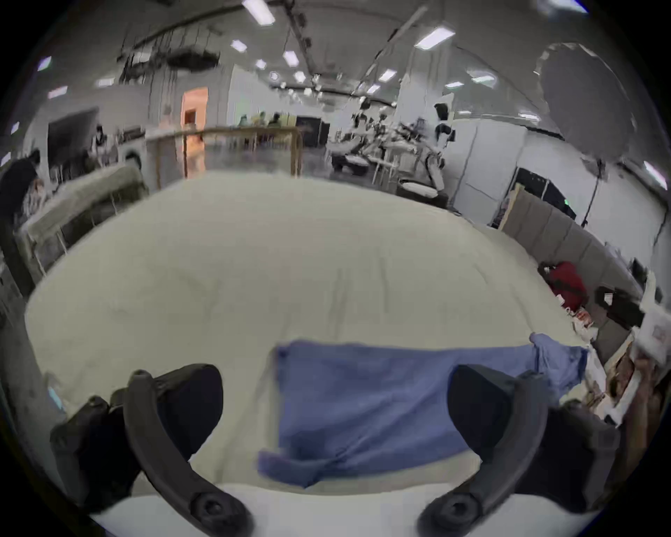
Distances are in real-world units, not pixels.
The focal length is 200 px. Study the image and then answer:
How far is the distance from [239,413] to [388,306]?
0.27 m

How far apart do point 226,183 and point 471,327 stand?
1.00m

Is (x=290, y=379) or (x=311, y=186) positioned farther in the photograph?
(x=311, y=186)

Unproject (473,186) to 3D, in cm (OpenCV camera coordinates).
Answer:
(222.2, -133.8, 253.9)

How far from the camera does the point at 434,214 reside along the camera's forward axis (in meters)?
0.89

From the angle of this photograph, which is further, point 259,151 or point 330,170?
point 259,151

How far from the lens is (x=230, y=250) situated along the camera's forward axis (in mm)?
370

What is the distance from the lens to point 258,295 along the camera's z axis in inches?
11.51

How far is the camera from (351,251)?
0.44m

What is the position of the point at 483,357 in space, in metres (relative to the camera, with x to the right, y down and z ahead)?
(0.253, 0.151, 0.257)

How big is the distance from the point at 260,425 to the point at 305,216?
0.51 metres

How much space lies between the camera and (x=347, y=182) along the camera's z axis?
3063mm

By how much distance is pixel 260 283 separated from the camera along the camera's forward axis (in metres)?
0.32

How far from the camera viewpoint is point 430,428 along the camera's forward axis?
0.17 metres

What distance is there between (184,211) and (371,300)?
612 millimetres

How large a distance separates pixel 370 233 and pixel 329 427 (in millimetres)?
469

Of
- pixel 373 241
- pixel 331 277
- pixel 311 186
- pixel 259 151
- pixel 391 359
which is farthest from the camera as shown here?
pixel 259 151

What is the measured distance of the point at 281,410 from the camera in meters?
0.17

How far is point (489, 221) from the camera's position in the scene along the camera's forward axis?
2292mm

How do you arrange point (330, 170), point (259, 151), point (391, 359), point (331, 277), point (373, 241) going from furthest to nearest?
point (259, 151), point (330, 170), point (373, 241), point (331, 277), point (391, 359)

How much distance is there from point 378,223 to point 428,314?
369 millimetres

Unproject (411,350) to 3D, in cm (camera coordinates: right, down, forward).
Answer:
(10.8, 11.6, 25.5)

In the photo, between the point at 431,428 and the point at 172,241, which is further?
the point at 172,241
